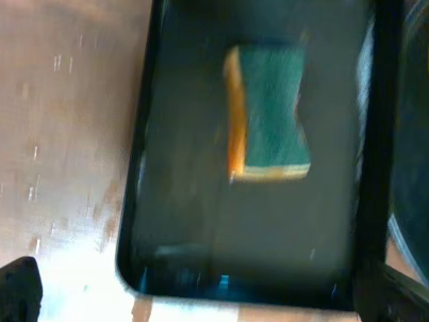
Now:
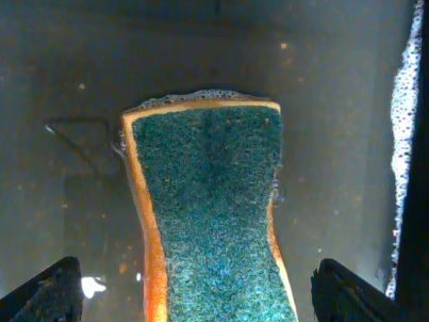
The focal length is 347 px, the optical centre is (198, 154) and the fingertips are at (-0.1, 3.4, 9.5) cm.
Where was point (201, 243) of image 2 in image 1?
[264, 109]
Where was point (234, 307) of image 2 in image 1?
[279, 142]
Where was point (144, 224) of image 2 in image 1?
[233, 105]
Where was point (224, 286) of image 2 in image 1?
[274, 131]
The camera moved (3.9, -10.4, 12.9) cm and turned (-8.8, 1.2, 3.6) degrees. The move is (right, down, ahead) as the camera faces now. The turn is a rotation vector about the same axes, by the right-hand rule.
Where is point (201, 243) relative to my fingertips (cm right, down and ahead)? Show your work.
Same point in image 1: (264, 109)
Lens distortion: small
Corrected for the turn = (264, 109) rotated by (8.8, -1.2, -3.6) degrees = (254, 50)
Shift in y = 50 − 243 = -193 px
Pixels from centre = 50 − 154 = -104 px
Depth = (focal length × move down − pixels from centre × move ahead) / shift = (347 × (-10.4) − (-104) × 12.9) / (-193) = (-3608.8 − (-1341.6)) / (-193) = -2267.2 / (-193) = 11.7 cm
Right of the camera = (x − centre x) × depth / focal length = (201 − 198) × 11.7 / 347 = 0.1 cm
Down from the camera = (y − centre y) × depth / focal length = (243 − 154) × 11.7 / 347 = 3.0 cm
Offset = (right, down, depth) − fingertips = (0.1, 3.0, 11.7) − (-0.1, 3.4, 9.5) = (0.2, -0.4, 2.2) cm
Between the fingers? no
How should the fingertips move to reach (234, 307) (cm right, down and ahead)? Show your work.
Same point in image 1: (279, 142)
Lens distortion: small
Corrected for the turn = (279, 142) rotated by (8.8, -1.2, -3.6) degrees = (270, 83)
Shift in y = 83 − 307 = -224 px
Pixels from centre = 83 − 154 = -71 px
Depth = (focal length × move down − pixels from centre × move ahead) / shift = (347 × (-10.4) − (-71) × 12.9) / (-224) = (-3608.8 − (-915.9)) / (-224) = -2692.9 / (-224) = 12.0 cm
Right of the camera = (x − centre x) × depth / focal length = (234 − 198) × 12.0 / 347 = 1.2 cm
Down from the camera = (y − centre y) × depth / focal length = (307 − 154) × 12.0 / 347 = 5.3 cm
Offset = (right, down, depth) − fingertips = (1.2, 5.3, 12.0) − (-0.1, 3.4, 9.5) = (1.3, 1.9, 2.5) cm
Between the fingers? no
